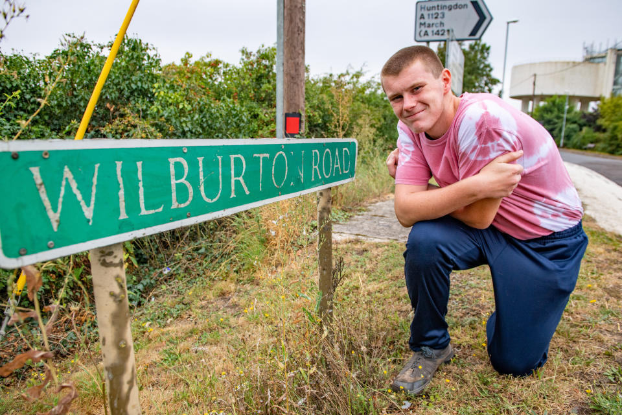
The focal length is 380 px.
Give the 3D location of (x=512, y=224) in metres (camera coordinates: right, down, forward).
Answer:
(1.00, 0.08, 1.90)

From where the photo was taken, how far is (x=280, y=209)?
3.56m

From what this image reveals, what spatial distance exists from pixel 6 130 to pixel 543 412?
4.40 m

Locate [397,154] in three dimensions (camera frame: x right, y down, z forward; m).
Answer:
(0.51, -0.32, 2.25)

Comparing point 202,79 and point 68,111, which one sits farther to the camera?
point 202,79

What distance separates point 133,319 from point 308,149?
2.37 meters

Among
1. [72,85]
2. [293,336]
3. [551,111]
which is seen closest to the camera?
[293,336]

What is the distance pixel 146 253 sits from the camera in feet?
13.4

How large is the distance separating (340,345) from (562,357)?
1229 mm

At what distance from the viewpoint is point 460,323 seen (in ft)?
8.02

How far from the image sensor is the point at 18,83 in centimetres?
371

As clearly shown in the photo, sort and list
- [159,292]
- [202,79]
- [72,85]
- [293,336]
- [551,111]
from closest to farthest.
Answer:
[293,336] < [159,292] < [72,85] < [202,79] < [551,111]

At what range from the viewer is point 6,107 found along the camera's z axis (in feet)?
12.6

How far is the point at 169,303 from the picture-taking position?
337 cm

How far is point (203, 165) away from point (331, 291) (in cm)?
110

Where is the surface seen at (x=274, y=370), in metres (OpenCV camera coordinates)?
(-0.16, 0.70, 1.64)

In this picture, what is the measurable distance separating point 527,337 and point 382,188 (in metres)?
5.34

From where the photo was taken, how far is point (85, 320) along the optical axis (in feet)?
10.2

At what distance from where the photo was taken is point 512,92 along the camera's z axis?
64688mm

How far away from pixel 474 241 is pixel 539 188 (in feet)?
1.29

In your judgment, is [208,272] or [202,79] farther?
[202,79]

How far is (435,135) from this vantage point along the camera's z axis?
194 cm

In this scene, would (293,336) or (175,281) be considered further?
(175,281)
